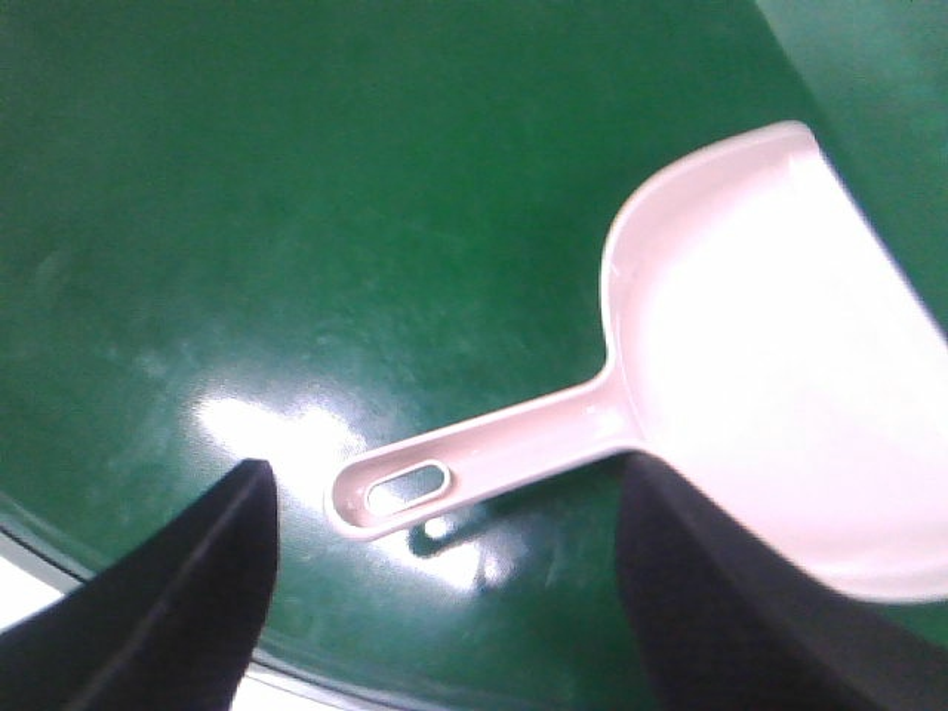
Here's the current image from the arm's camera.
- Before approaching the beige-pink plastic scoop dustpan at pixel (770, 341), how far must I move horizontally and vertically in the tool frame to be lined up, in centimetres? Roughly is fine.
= right by 16, down by 7
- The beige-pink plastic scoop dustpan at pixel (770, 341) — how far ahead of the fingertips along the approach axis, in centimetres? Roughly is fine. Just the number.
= 23
